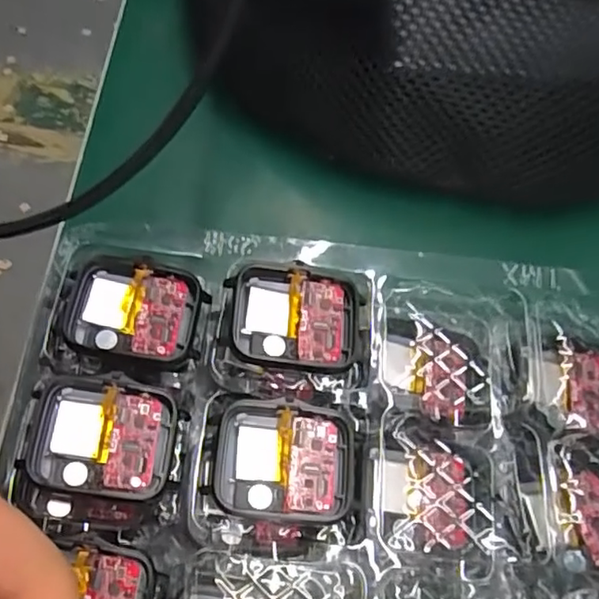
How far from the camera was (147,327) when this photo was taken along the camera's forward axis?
0.666 ft

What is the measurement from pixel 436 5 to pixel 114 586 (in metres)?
0.226

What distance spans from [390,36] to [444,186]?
2.62 inches

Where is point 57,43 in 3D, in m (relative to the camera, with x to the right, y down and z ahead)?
(-0.444, -0.461, 1.140)

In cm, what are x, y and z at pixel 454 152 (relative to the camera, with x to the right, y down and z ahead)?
(6.3, -6.0, 26.7)

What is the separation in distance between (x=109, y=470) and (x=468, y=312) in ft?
0.460

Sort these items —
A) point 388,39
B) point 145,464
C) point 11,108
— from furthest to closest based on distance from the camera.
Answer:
point 11,108, point 388,39, point 145,464

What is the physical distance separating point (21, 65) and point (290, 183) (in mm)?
1018

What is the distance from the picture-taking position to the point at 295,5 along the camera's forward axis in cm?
26.0

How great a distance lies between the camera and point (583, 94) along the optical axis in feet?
0.844

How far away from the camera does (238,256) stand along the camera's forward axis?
0.714ft

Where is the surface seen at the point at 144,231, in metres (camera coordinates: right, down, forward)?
(-0.056, -0.024, 0.220)

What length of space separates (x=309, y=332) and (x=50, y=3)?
116.7 cm

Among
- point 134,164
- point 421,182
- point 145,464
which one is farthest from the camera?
point 421,182

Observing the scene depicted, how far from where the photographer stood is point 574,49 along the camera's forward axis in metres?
0.254

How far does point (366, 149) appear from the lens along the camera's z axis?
274 mm

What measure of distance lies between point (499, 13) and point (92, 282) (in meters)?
0.178

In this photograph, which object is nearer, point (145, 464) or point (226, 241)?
point (145, 464)

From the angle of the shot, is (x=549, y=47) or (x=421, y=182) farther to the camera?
(x=421, y=182)

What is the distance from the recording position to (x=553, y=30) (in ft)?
0.819

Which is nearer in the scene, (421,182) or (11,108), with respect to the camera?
(421,182)

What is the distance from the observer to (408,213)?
29.1 centimetres

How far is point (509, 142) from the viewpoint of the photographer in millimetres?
265
